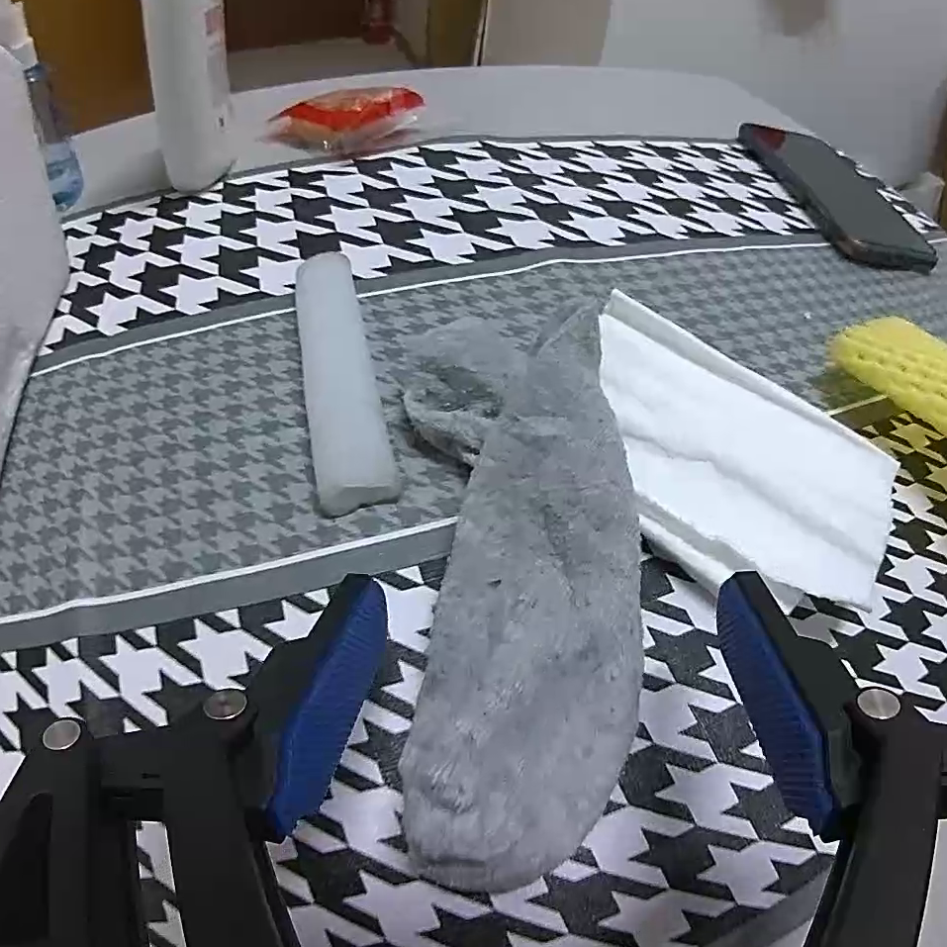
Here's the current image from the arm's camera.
(1) What's the distance to the grey sock at (x=536, y=606) from the camera position? [inches] Number only.
Solution: 5.0
(2) How wide is the grey sock at (x=536, y=606), for grasping purposes? [inches] Number only.
Solution: 1.8
(3) Guess how far the houndstooth cloth at (x=170, y=665) is from the lens. [inches] Number only.
Solution: 4.8
